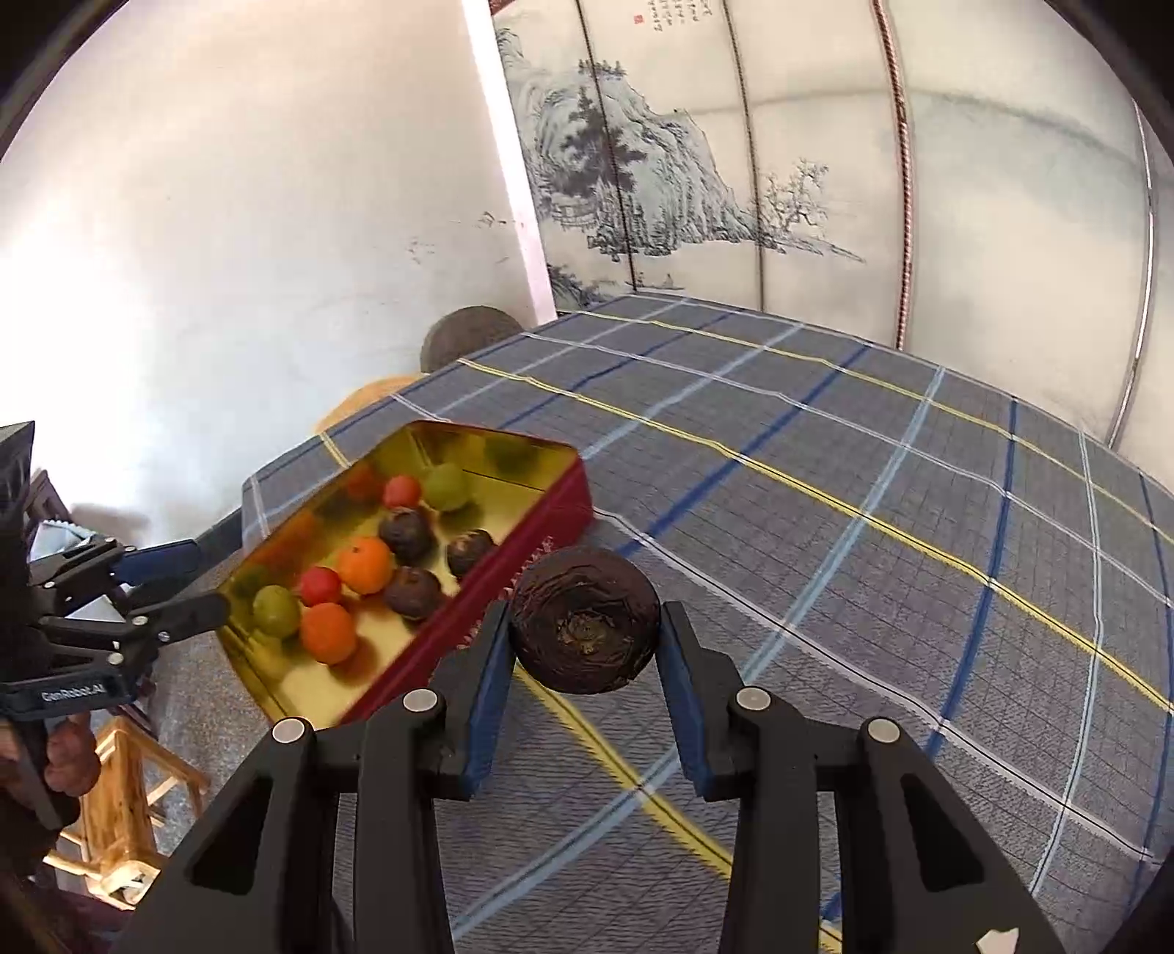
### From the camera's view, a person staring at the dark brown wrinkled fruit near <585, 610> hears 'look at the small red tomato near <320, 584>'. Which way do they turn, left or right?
left

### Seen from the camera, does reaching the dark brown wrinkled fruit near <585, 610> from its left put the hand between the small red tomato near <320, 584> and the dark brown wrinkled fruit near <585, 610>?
yes

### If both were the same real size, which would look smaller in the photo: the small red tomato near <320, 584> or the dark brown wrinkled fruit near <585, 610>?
the small red tomato

